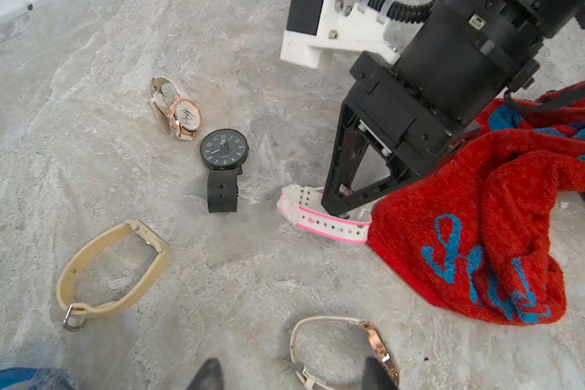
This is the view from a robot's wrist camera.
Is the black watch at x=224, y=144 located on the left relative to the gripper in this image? yes
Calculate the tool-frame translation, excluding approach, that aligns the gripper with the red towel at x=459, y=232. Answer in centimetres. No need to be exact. right: 12 and down: 7
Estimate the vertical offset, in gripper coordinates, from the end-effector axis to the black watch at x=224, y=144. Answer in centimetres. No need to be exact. down: 3
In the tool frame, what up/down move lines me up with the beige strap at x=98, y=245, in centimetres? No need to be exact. down: 7
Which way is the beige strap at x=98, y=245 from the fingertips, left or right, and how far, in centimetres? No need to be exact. left: 14
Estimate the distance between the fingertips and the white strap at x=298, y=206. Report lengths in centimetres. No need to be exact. 17
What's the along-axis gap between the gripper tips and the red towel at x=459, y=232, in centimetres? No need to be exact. 15
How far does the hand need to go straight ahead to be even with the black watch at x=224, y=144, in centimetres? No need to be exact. 21
